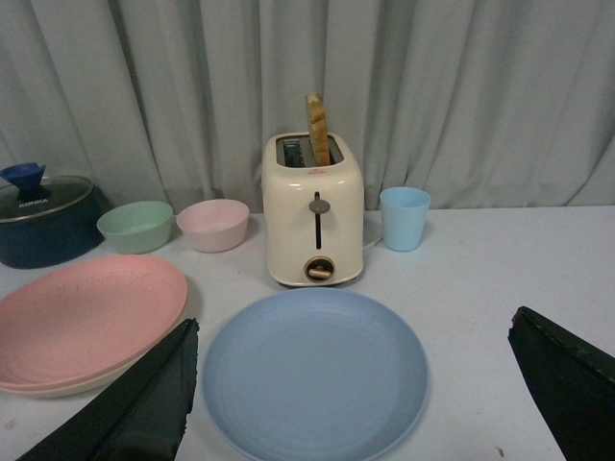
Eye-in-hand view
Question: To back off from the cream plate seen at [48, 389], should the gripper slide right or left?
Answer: Right.

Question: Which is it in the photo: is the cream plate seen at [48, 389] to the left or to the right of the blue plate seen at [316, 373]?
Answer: Left.

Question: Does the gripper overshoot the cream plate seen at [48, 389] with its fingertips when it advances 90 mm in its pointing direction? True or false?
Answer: False.

